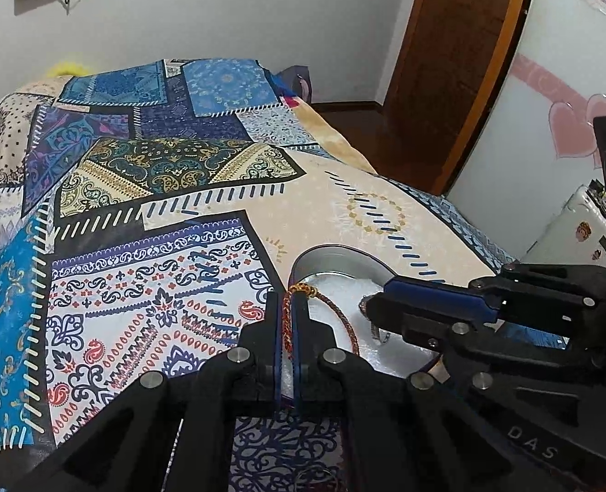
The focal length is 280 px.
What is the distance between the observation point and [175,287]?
6.99 inches

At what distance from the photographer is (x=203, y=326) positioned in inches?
6.48

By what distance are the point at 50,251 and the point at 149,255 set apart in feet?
0.300

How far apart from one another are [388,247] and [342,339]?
0.308 feet

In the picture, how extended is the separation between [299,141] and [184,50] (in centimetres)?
100.9

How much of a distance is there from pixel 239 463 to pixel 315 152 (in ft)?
1.565

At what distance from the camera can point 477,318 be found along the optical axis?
0.095 m

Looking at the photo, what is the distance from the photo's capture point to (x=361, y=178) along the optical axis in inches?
11.43

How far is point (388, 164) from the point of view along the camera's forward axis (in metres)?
1.554

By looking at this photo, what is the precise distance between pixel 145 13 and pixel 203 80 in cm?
77.8

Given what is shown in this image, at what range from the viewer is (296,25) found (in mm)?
1188

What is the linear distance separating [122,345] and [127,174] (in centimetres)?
15.3

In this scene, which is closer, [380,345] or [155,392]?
[155,392]

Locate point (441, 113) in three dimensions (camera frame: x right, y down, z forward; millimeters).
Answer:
(927, -854, 1546)

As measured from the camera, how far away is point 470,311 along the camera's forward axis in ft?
0.339

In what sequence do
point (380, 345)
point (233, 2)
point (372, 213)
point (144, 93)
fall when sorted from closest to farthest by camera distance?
point (380, 345)
point (372, 213)
point (144, 93)
point (233, 2)

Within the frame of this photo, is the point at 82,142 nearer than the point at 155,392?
No

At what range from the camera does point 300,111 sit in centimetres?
57.1

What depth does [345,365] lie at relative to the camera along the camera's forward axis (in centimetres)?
7.7

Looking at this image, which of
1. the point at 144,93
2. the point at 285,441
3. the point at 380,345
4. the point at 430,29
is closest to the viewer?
the point at 285,441

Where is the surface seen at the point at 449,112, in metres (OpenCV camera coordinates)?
(0.961, -0.843, 1.490)

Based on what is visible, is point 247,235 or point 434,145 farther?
point 434,145

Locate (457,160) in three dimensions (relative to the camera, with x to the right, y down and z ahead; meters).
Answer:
(0.660, -0.353, 1.030)
